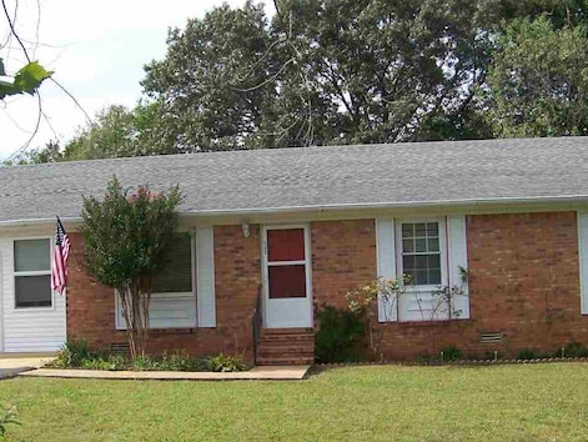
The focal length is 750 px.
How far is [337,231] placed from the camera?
1445 cm

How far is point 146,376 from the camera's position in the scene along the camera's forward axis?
1194cm

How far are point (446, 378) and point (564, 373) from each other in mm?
1884

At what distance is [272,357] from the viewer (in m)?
13.4

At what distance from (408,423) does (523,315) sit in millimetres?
6970

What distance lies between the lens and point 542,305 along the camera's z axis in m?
14.2

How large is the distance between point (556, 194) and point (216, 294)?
6.69 meters

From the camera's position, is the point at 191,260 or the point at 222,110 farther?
the point at 222,110

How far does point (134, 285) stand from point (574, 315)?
27.2 feet

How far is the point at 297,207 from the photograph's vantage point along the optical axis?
1404 centimetres

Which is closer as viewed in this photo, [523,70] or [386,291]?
[386,291]

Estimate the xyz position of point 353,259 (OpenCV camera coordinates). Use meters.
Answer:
(1.15, 0.73, 14.34)

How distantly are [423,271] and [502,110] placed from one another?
14185 millimetres

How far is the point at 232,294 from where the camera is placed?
1441 centimetres

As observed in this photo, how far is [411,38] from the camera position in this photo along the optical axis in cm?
3020

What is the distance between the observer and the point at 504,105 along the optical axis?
26.7m

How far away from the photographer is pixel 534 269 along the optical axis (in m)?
14.2

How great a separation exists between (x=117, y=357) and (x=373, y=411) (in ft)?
20.6

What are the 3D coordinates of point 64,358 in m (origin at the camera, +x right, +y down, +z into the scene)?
(-4.19, 2.51, 13.48)

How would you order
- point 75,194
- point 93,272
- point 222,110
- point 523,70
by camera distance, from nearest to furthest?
point 93,272 → point 75,194 → point 523,70 → point 222,110

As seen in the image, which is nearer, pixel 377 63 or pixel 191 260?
pixel 191 260

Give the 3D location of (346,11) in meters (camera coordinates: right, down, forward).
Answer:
(2.10, -8.40, 30.40)

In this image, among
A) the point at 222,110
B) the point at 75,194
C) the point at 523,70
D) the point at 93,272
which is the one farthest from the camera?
the point at 222,110
